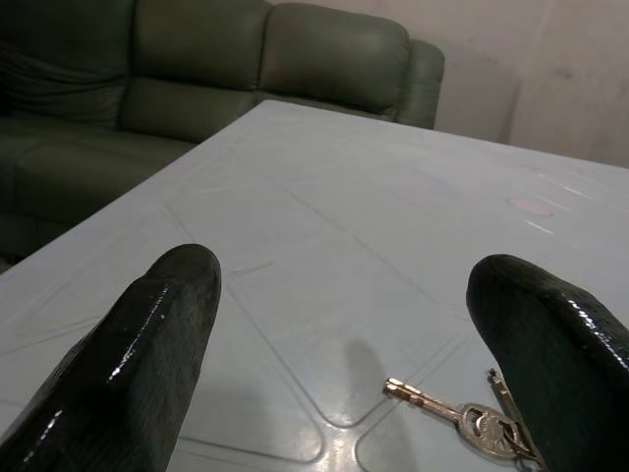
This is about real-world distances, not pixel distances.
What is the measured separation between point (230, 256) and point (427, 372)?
13.2 cm

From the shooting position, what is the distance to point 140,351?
0.06 metres

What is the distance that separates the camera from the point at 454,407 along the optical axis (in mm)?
175

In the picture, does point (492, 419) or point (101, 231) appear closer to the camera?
point (492, 419)

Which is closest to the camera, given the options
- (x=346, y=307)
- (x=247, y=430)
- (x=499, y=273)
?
(x=499, y=273)

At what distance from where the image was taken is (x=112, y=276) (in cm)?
20.9

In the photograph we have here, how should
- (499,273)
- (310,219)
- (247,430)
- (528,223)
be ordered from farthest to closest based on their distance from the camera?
1. (528,223)
2. (310,219)
3. (247,430)
4. (499,273)

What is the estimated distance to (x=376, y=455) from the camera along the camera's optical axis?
14.7cm

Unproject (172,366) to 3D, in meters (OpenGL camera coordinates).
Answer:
(-0.026, -0.023, -0.071)

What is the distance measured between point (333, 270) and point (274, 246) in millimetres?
44

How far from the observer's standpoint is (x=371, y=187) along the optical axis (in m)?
0.43

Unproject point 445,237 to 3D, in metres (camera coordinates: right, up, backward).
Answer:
(0.106, -0.002, -0.343)

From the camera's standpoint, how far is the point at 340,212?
1.140ft

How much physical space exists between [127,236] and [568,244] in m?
0.38

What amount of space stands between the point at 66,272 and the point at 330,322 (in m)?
0.14

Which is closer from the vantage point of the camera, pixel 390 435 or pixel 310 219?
pixel 390 435

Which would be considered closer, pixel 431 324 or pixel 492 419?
pixel 492 419

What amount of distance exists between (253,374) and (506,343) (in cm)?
11.3

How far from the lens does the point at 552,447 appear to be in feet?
0.23

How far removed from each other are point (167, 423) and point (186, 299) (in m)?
0.02

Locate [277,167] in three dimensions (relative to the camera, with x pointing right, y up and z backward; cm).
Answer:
(-4.6, 7.1, -43.0)

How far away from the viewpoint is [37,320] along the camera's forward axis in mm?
171

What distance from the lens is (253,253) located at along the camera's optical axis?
0.26 m
